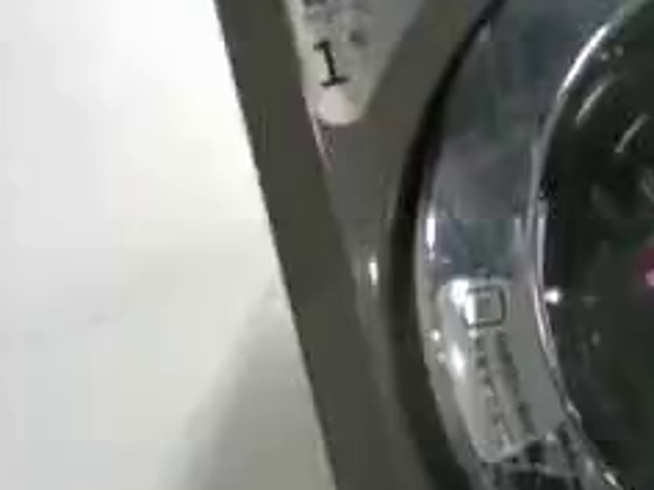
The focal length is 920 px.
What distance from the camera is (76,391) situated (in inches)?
53.62

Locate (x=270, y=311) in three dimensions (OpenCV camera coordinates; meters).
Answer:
(-0.076, 0.098, 1.357)

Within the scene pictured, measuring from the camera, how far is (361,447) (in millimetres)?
566

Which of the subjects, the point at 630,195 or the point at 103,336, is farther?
the point at 103,336

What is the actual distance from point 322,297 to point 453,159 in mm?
122

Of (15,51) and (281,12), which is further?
(15,51)

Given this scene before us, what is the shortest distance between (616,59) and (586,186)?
0.08 metres

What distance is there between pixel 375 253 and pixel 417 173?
5.6 cm

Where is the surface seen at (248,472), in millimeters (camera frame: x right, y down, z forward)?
(-106, 316, 1293)

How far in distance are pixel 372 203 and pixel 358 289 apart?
2.15 inches

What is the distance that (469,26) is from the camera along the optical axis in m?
0.60

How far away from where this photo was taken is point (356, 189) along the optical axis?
58.9cm

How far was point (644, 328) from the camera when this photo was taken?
0.60m

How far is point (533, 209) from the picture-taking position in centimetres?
54.7

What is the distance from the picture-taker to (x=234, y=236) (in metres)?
1.40

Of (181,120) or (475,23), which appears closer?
(475,23)

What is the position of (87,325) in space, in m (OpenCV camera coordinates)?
(-0.331, 0.118, 1.390)

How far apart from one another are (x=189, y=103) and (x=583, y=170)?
0.97 m

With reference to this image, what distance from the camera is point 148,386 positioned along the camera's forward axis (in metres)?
1.35

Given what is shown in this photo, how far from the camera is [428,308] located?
0.54 m

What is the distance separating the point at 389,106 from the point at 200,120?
2.961ft
